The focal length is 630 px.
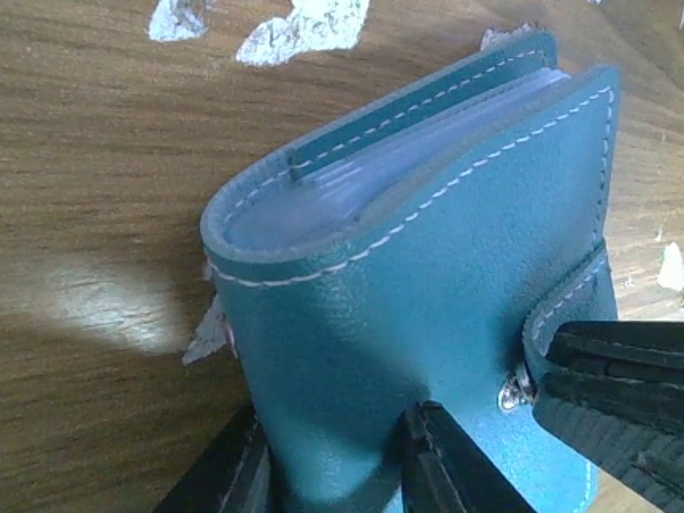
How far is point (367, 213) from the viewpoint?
6.9 centimetres

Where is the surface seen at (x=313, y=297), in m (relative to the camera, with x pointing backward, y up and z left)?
(-0.066, -0.004, 0.003)

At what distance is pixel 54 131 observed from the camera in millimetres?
63

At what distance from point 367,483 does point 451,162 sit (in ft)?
0.148

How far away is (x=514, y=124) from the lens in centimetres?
8.0

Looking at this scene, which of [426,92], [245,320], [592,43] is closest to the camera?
[245,320]

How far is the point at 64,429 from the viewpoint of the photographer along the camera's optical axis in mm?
76

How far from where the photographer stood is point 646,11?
135mm

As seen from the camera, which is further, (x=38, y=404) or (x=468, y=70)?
(x=468, y=70)

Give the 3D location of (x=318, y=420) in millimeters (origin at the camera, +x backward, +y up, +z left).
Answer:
(-76, -20, 3)

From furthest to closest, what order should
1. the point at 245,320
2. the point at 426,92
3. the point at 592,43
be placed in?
the point at 592,43 → the point at 426,92 → the point at 245,320

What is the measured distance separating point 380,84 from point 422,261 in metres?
0.030

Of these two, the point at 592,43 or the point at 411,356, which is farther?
the point at 592,43

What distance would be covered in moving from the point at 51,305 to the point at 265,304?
2.5 centimetres

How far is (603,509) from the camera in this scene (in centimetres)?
22.9

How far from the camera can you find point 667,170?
0.170 m

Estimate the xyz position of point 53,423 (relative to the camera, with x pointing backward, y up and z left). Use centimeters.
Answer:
(-7.5, -2.0, 3.5)

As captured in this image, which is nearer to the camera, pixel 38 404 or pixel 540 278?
pixel 38 404

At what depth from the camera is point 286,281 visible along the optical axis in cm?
6.4

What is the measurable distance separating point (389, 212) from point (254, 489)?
3.8 cm

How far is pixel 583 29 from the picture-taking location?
121mm

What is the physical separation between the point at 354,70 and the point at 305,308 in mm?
38
